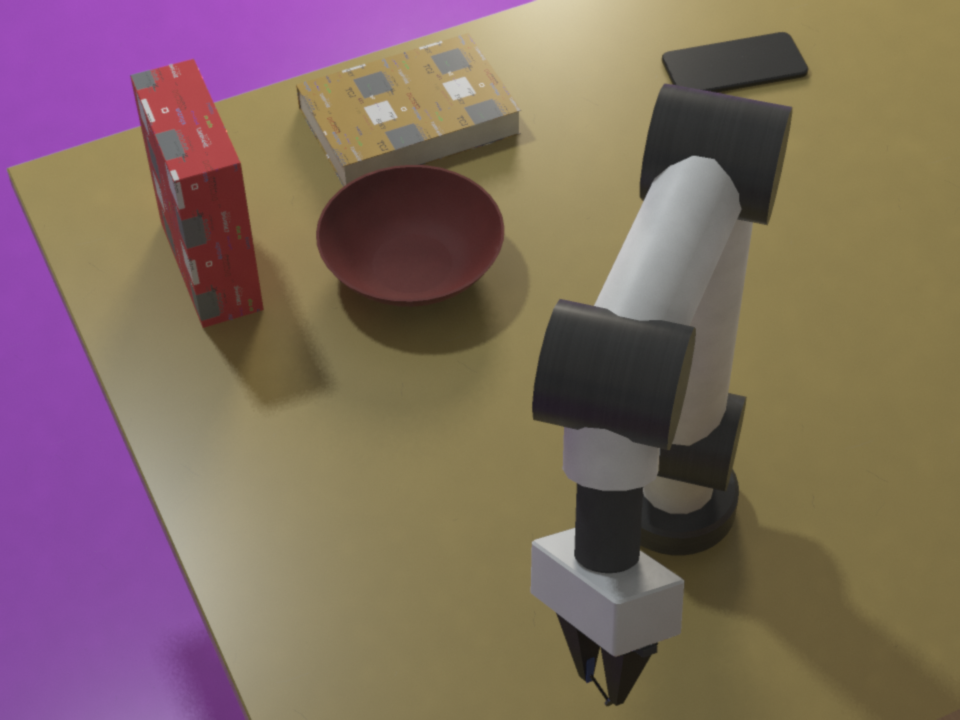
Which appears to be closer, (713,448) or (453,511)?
(713,448)

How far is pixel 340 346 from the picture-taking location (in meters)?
1.751

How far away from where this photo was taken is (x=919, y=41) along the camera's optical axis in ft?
6.658

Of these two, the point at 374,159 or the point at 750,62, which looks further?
the point at 750,62

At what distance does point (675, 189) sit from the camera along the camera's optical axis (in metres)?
1.222

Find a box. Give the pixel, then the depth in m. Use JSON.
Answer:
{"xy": [198, 191], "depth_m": 1.632}

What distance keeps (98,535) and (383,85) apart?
811 mm

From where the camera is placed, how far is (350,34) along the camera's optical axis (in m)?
3.052

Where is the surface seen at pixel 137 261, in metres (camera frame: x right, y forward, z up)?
(-0.347, 1.826, 0.100)

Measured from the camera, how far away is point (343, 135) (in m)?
1.891

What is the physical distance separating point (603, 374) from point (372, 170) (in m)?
0.787

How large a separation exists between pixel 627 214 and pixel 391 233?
245mm

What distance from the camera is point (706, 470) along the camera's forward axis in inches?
59.21

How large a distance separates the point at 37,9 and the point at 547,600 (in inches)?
84.69

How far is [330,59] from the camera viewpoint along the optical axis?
118.58 inches

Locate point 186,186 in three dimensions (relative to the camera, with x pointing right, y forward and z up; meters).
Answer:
(-0.264, 1.622, 0.156)

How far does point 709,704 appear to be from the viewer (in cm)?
149.7

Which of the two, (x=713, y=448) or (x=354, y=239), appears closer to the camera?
(x=713, y=448)

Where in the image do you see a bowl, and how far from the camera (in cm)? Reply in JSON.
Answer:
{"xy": [410, 234], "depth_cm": 184.0}
